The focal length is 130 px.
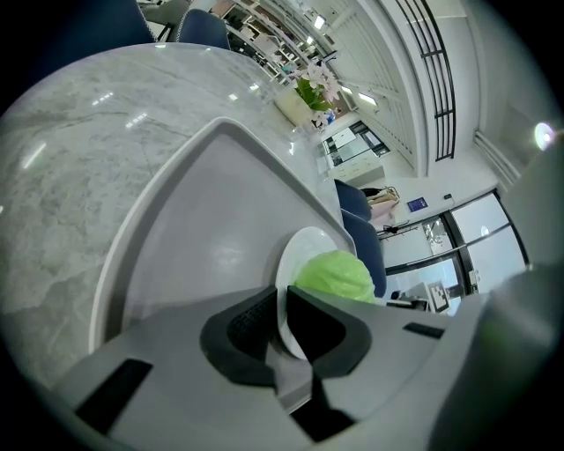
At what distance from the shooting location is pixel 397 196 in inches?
97.28

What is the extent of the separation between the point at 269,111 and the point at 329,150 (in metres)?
6.040

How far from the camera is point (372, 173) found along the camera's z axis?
3230 mm

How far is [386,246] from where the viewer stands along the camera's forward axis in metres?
2.751

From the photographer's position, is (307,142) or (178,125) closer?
(178,125)

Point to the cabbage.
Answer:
(335, 275)

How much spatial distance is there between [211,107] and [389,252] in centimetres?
378.3

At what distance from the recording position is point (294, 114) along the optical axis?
35.2 centimetres

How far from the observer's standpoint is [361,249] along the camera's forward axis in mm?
399

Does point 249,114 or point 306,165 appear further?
point 306,165

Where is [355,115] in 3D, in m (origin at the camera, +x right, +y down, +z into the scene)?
(3.676, -5.380, 5.030)

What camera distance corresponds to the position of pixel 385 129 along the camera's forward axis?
3429 millimetres

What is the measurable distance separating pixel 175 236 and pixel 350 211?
0.804 meters

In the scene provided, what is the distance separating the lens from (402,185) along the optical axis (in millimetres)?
2767

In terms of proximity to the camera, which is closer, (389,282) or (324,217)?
(324,217)

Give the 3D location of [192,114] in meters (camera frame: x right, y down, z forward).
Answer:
(-0.105, -0.130, 0.113)

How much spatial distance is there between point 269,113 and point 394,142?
536.5 cm

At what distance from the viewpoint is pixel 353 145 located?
459.3cm

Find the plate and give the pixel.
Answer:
[297,262]
